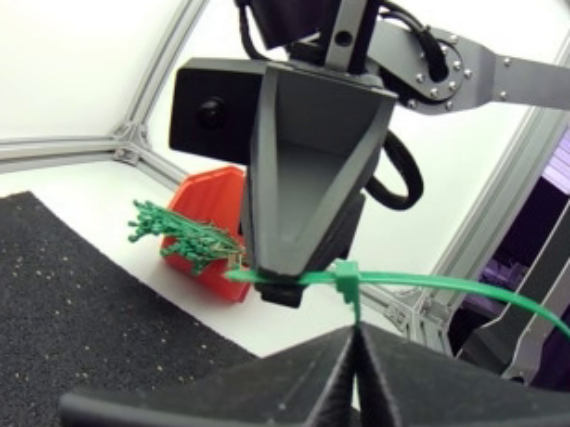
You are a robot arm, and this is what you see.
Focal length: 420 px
estimated 3D distance, the point at (x=184, y=145) to the point at (x=509, y=32) ... 73.2 centimetres
the point at (x=116, y=175) camera distance ... 76.5 centimetres
the point at (x=418, y=39) depth ... 22.8 centimetres
the point at (x=149, y=38) z distance from camera ... 77.8 centimetres
true distance the point at (x=149, y=38) to the point at (x=231, y=353) ... 64.5 centimetres
